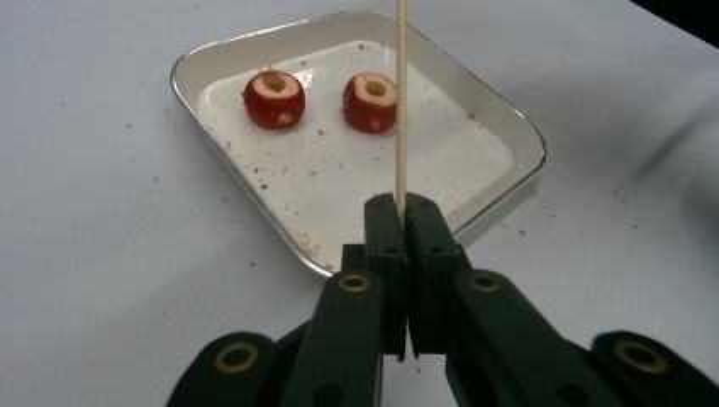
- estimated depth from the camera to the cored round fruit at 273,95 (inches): 6.6
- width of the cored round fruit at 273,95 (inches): 1.1
